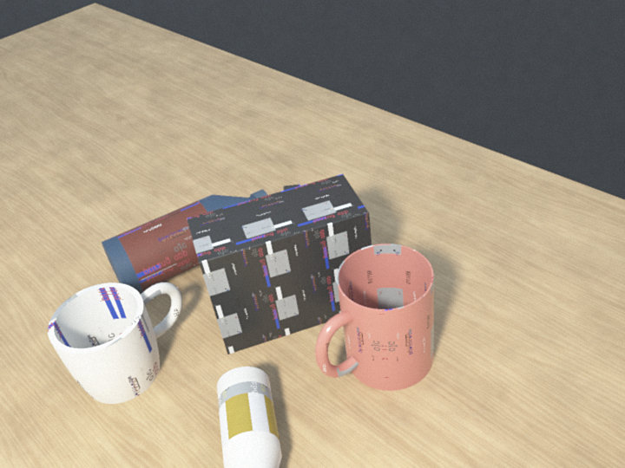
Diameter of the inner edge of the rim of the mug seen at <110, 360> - 7 centimeters
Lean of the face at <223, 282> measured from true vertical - 0 deg
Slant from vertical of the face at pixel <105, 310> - 2 deg
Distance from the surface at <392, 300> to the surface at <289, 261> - 10 centimeters
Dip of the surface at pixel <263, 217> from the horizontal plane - 0 deg
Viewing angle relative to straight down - 51 deg
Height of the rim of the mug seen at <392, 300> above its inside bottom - 9 centimeters
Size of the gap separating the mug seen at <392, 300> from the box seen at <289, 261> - 2 centimeters
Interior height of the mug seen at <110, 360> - 7 centimeters
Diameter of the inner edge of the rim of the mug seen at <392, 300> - 7 centimeters
